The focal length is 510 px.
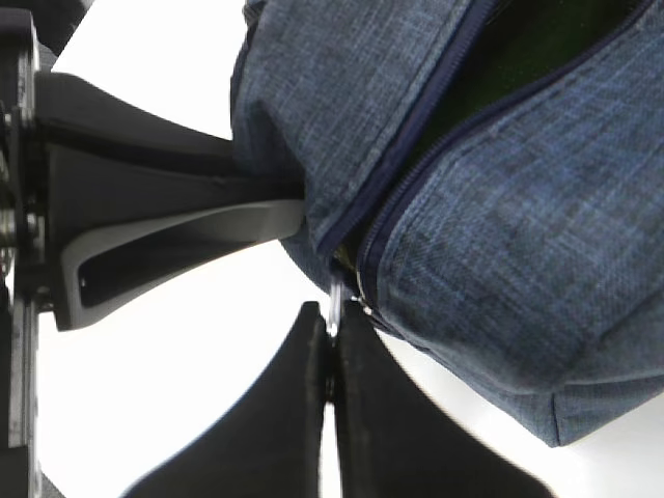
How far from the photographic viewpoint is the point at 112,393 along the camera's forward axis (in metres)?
0.392

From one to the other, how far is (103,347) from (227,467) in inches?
15.76

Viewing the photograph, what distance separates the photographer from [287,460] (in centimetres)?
6.2

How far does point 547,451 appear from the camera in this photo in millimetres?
248

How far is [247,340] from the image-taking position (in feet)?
1.155

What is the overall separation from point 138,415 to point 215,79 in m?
0.293

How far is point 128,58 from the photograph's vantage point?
1.817 feet

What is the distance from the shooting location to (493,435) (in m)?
0.261

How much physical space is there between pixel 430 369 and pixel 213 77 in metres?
0.333

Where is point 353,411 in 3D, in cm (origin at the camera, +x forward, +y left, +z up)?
(7.6, -0.3, -2.7)

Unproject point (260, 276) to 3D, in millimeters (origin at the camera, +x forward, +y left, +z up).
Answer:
(367, 53, -33)

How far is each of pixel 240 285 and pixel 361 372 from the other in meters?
0.296

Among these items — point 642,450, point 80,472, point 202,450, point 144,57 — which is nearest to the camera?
point 202,450

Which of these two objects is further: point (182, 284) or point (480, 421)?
point (182, 284)

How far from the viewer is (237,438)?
0.223 ft

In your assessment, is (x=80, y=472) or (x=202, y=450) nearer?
(x=202, y=450)

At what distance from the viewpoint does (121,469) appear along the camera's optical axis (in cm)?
36.2

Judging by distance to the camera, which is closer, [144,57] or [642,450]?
[642,450]

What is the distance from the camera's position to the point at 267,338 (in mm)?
345

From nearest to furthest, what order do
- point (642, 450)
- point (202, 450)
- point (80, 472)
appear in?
point (202, 450) → point (642, 450) → point (80, 472)

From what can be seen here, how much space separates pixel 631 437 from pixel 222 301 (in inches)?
10.33

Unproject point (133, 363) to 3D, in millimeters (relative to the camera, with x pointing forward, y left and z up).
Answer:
(393, 154, -102)
